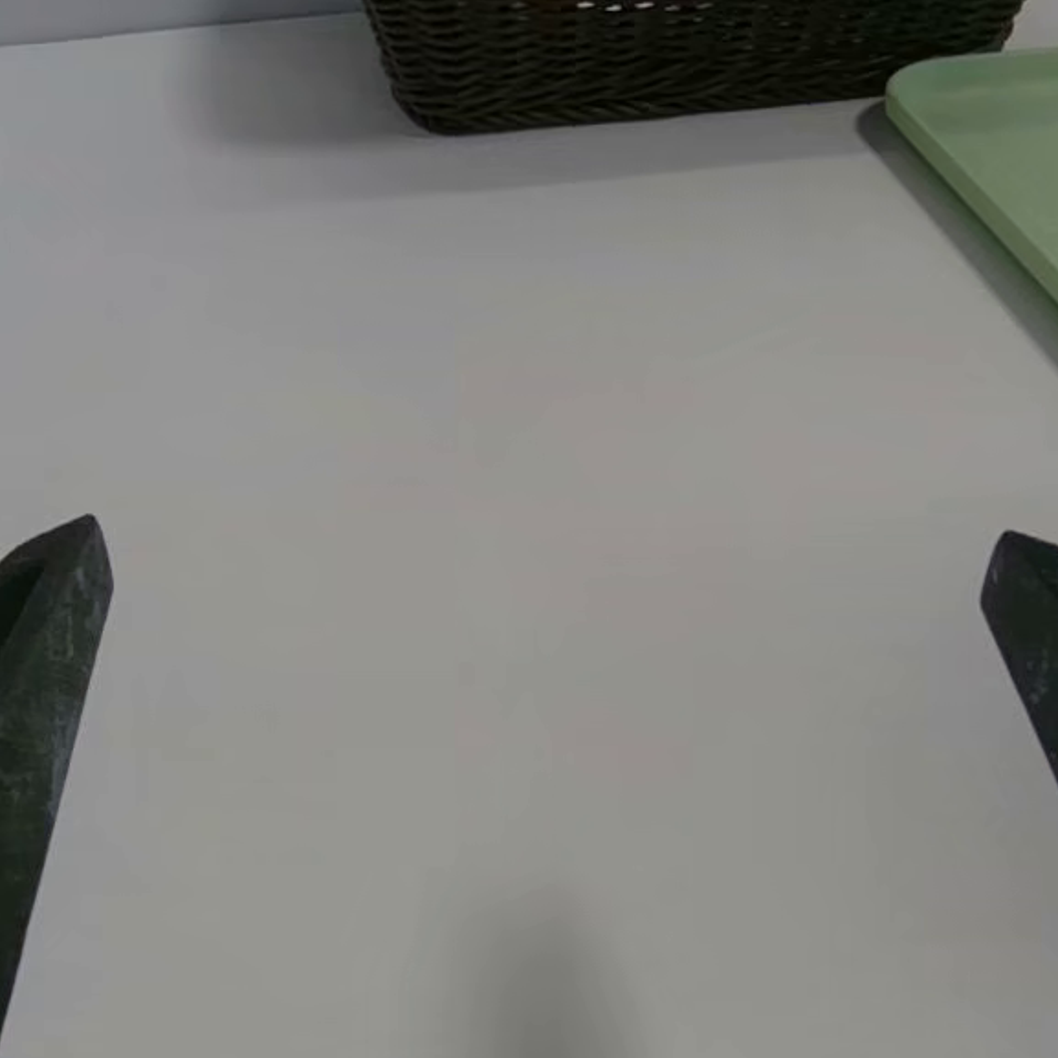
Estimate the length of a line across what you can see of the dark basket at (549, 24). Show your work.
Real span ≈ 23.6 cm
Edge pixels: (374, 29), (1007, 29)
Span in the image = 1007 - 374 = 633 px
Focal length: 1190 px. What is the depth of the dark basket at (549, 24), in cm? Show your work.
Depth = focal length · real span / span in the image = 1190 · 23.6 / 633 = 44.4 cm
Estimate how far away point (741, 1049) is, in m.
0.19
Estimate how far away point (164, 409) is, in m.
0.33
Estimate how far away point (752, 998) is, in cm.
19.2
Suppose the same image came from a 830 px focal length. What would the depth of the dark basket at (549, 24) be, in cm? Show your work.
Depth = focal length · real span / span in the image = 830 · 23.6 / 633 = 30.9 cm
